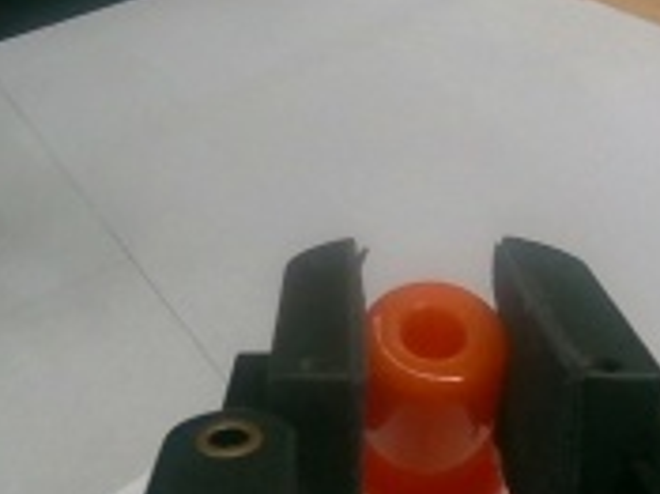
The camera's distance to the spot at pixel (92, 480) comes out to 24.0 centimetres.
Looking through the camera, the spot at pixel (658, 35) is about 41.7 centimetres away.
Measured from the camera, the spot at pixel (341, 439) is 7.5 centimetres away.
Between the spot at pixel (529, 164) and the spot at pixel (250, 28), the more distant from the lens is the spot at pixel (250, 28).
As for the spot at pixel (552, 446) and the spot at pixel (171, 20), the farther away is the spot at pixel (171, 20).
The straight-line distance between the spot at pixel (250, 28) and the spot at pixel (552, 446) is 42.2 centimetres.
